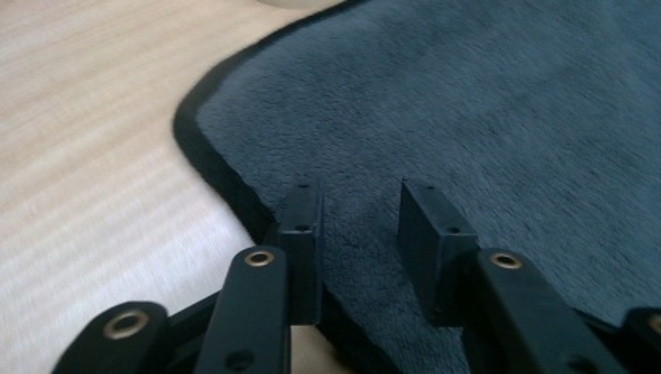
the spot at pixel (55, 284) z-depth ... 10 centimetres
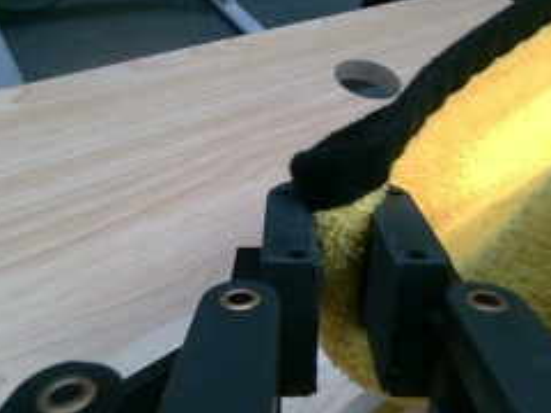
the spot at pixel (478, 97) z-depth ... 11 centimetres
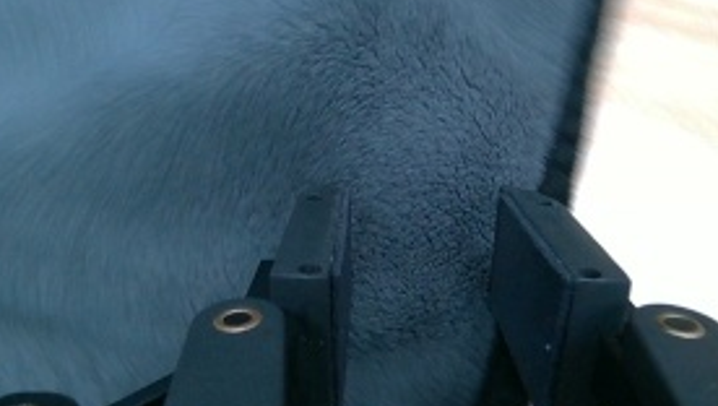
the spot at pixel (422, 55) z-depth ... 14 centimetres
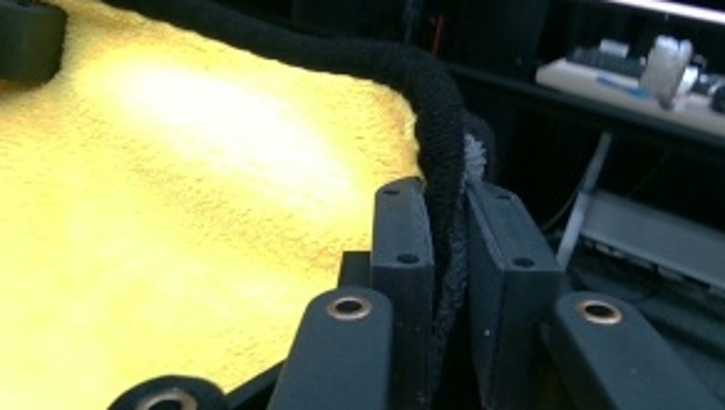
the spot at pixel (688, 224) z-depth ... 137 centimetres
